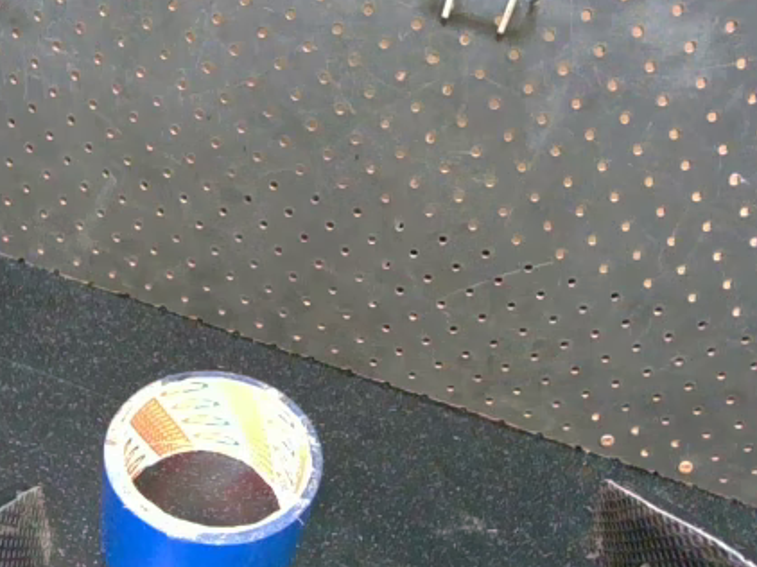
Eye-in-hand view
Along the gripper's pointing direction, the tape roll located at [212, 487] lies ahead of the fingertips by 13.6cm.
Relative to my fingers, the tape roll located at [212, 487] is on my left.
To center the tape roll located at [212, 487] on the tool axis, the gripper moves 5.6cm left and 13.6cm down.
